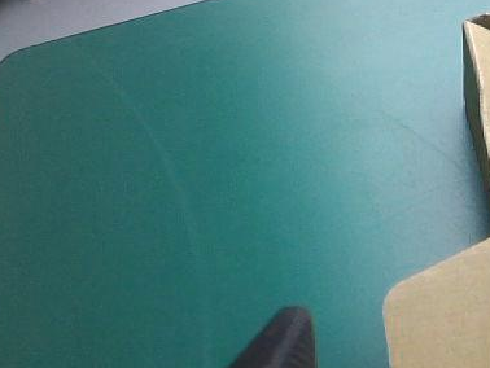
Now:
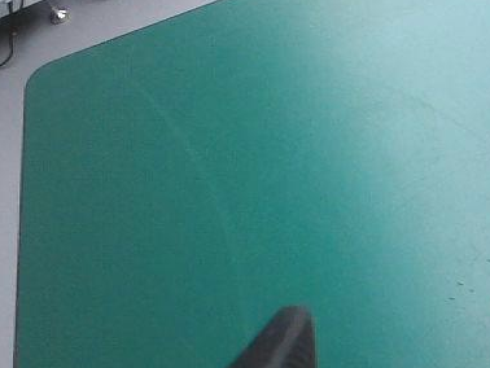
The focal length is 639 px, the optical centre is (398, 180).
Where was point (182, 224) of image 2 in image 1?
[148, 230]
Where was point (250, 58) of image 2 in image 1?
[231, 65]
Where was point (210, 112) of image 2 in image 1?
[186, 116]
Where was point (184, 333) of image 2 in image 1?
[142, 344]
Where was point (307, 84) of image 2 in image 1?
[288, 97]
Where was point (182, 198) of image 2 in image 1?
[150, 203]
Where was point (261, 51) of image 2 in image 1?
[243, 58]
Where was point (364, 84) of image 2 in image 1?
[345, 102]
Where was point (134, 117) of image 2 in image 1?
[106, 114]
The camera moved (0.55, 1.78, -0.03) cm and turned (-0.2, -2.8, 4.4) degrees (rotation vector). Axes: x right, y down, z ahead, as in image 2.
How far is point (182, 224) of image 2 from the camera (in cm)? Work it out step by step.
Same point in image 1: (148, 230)
Lens distortion: small
Without the rotation = (148, 230) rotated by (0.2, 2.8, -4.4) degrees = (188, 244)
Parallax in y = 244 - 224 = 20 px
Pixels from centre = 244 - 180 = 64 px
Depth = (focal length * move down - pixels from centre * move ahead) / parallax = (639 * 1.78 - 64 * (-0.03)) / 20 = (1137.42 - (-1.92)) / 20 = 1139.34 / 20 = 57.0 cm
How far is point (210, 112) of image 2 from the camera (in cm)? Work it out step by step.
Same point in image 1: (186, 116)
Lens distortion: small
Without the rotation = (186, 116) rotated by (0.2, 2.8, -4.4) degrees = (216, 130)
Parallax in y = 130 - 112 = 18 px
Pixels from centre = 130 - 180 = -50 px
Depth = (focal length * move down - pixels from centre * move ahead) / parallax = (639 * 1.78 - (-50) * (-0.03)) / 18 = (1137.42 - 1.5) / 18 = 1135.92 / 18 = 63.1 cm
